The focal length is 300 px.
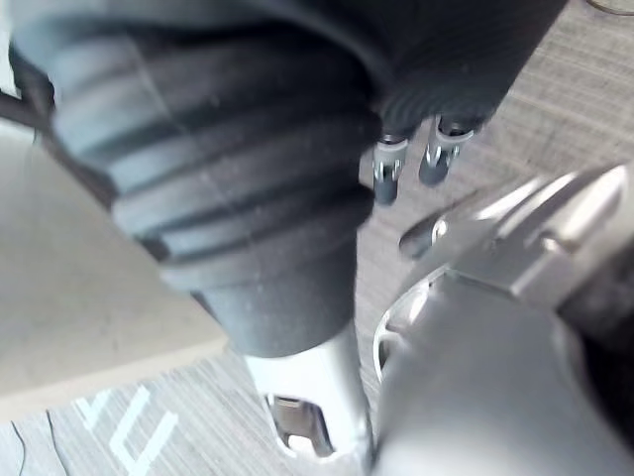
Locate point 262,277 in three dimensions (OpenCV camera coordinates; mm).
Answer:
(-9, 5, 58)

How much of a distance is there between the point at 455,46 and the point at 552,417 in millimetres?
89

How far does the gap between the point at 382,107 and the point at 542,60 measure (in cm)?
62.5

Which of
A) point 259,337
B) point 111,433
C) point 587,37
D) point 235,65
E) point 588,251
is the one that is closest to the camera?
point 235,65

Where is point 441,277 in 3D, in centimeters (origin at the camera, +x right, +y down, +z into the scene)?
(5.6, 1.1, 12.6)

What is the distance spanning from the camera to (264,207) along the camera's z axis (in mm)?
54

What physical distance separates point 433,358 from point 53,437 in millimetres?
1296

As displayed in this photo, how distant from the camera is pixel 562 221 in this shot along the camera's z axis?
94 mm

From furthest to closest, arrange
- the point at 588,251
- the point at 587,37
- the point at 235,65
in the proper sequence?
the point at 587,37 > the point at 588,251 > the point at 235,65

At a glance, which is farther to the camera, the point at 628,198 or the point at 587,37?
the point at 587,37

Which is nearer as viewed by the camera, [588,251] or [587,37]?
[588,251]

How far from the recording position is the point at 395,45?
0.061 meters

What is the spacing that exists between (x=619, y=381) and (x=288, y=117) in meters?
0.089

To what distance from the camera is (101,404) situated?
33.64 inches

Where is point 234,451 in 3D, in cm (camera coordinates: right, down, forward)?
(-16.8, 45.9, 68.7)

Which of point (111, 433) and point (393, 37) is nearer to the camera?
point (393, 37)

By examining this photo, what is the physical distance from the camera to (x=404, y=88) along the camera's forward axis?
0.284ft

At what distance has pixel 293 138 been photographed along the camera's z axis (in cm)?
5.2

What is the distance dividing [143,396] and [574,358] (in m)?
0.957

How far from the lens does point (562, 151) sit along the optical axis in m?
0.484

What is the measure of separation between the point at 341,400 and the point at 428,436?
0.026m

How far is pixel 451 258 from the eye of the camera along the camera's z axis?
13.6cm

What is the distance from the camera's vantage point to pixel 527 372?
0.071 meters
